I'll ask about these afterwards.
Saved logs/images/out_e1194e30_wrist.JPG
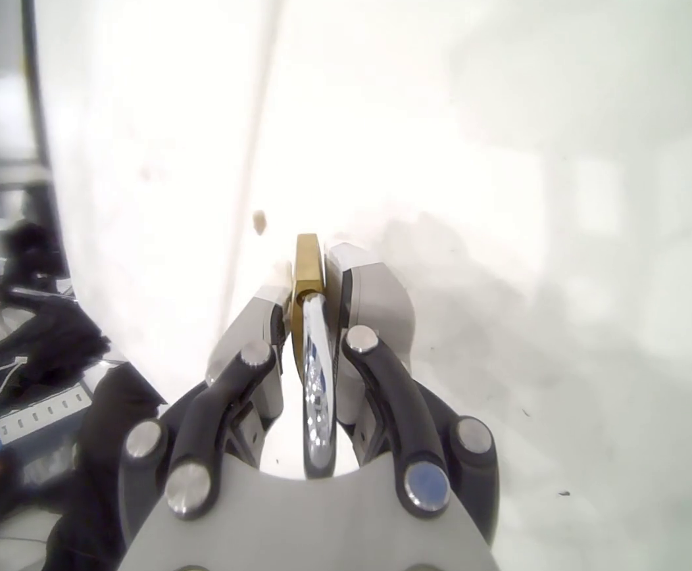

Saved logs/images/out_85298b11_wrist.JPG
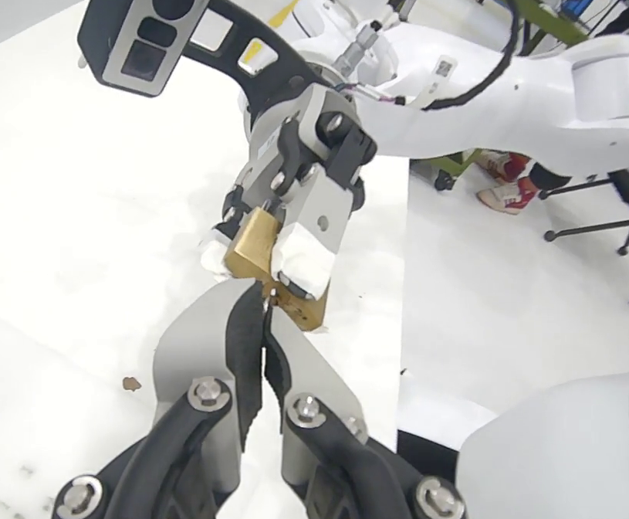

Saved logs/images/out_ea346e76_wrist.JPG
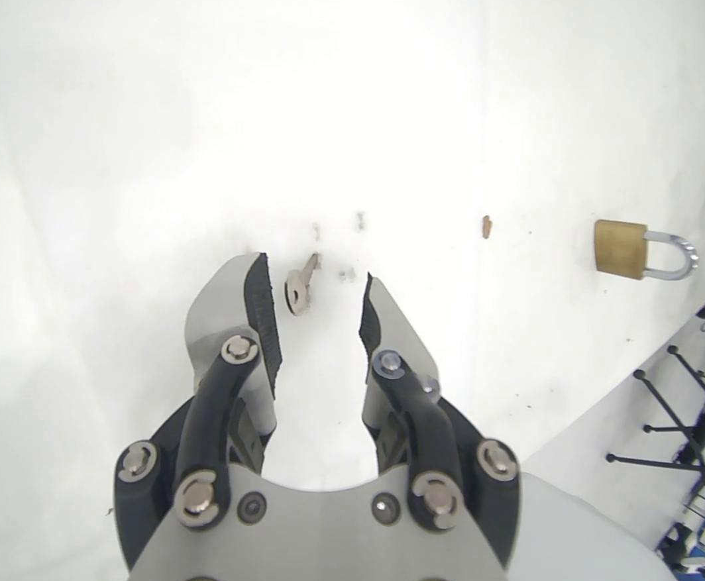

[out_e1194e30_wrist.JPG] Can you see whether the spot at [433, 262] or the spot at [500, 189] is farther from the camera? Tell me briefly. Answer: The spot at [433, 262] is the more distant one.
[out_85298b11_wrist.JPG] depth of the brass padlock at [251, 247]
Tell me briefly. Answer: Around 13.4 centimetres.
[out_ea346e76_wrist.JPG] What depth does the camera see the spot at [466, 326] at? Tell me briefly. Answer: Roughly 21.4 centimetres from the viewpoint.
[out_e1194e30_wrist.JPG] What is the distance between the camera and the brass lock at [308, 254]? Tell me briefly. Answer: Looks like 10.3 centimetres.
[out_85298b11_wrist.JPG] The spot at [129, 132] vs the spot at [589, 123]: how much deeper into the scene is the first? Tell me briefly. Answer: Roughly 6.2 centimetres farther from the camera.
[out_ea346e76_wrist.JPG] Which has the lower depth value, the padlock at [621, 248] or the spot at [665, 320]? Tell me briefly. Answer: Closer: the padlock at [621, 248]
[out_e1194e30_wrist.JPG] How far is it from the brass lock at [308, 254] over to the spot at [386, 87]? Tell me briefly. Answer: Roughly 7.3 centimetres.
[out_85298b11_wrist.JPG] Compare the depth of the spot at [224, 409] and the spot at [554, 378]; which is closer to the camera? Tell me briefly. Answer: The closer one is the spot at [224, 409].
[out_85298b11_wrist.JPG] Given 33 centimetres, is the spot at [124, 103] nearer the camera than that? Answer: No.
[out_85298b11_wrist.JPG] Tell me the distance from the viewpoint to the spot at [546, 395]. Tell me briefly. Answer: 36.4 centimetres, roughly.
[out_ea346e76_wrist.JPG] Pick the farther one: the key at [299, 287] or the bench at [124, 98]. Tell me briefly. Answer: The key, it's more distant.
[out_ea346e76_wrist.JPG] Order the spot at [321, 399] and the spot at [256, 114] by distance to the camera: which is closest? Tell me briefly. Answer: Should be the spot at [256, 114].
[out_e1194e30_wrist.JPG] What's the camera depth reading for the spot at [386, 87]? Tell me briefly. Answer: 11.9 centimetres from the camera.
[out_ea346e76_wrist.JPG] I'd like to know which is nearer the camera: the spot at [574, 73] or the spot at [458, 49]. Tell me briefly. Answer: Should be the spot at [458, 49].
